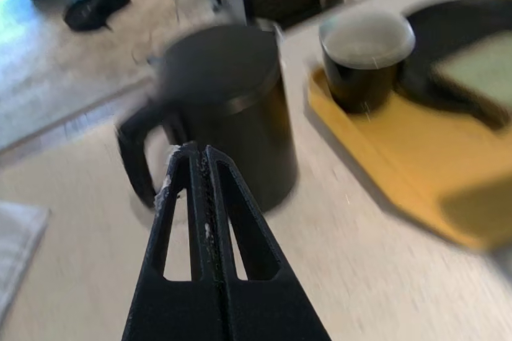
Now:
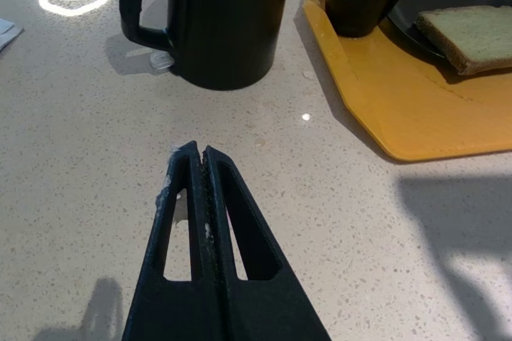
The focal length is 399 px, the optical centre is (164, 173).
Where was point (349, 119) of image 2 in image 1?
[402, 210]
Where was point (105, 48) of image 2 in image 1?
[131, 208]
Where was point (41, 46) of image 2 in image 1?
[72, 225]
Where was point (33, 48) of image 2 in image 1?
[65, 230]
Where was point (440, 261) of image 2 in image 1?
out of view
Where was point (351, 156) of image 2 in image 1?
[422, 255]
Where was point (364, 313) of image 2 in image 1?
out of view
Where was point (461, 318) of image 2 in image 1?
out of view
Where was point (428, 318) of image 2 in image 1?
out of view
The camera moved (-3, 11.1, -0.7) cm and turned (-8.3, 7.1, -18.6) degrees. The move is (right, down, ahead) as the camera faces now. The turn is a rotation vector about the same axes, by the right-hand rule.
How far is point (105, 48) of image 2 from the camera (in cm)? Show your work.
Match in image 1: (131, 208)
Lens distortion: small
Corrected for the turn = (131, 208) rotated by (8.3, -7.1, 18.6) degrees = (81, 130)
Shift in y = 130 - 48 = 82 px
Pixels from centre = 130 - 173 = -43 px
Depth = (focal length * move down - pixels from centre * move ahead) / shift = (399 * 11.1 - (-43) * (-0.7)) / 82 = (4428.9 - 30.1) / 82 = 4398.8 / 82 = 53.6 cm
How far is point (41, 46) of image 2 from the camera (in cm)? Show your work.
Match in image 1: (72, 225)
Lens distortion: small
Corrected for the turn = (72, 225) rotated by (8.3, -7.1, 18.6) degrees = (16, 127)
Shift in y = 127 - 46 = 81 px
Pixels from centre = 127 - 173 = -46 px
Depth = (focal length * move down - pixels from centre * move ahead) / shift = (399 * 11.1 - (-46) * (-0.7)) / 81 = (4428.9 - 32.2) / 81 = 4396.7 / 81 = 54.3 cm
